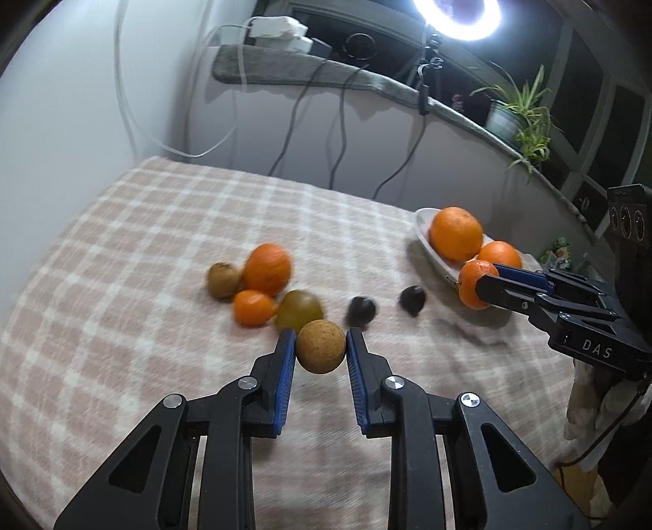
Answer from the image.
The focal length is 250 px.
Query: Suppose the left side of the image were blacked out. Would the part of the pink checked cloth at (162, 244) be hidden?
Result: Yes.
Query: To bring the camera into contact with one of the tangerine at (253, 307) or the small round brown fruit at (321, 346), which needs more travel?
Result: The tangerine.
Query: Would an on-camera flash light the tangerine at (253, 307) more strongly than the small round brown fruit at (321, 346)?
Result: No.
